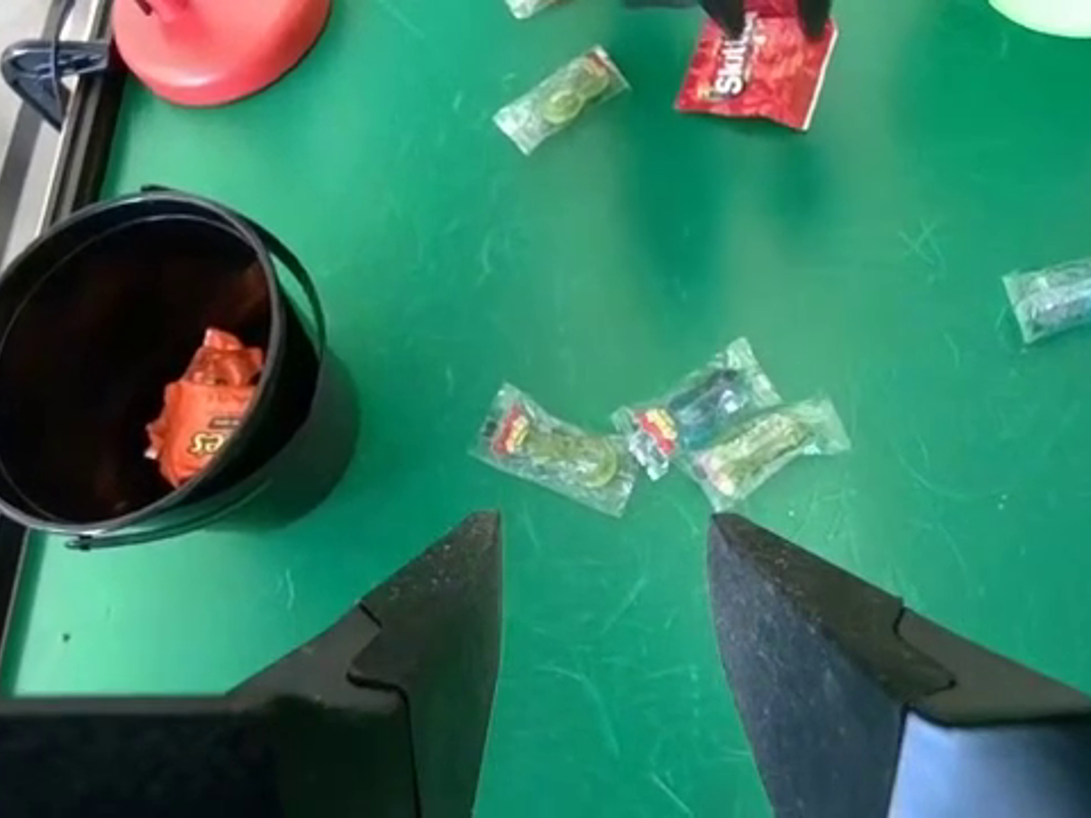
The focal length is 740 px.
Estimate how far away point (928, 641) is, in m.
0.067
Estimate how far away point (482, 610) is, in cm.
8.6
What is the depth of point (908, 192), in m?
0.373
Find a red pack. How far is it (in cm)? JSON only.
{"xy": [753, 76], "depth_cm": 40.5}
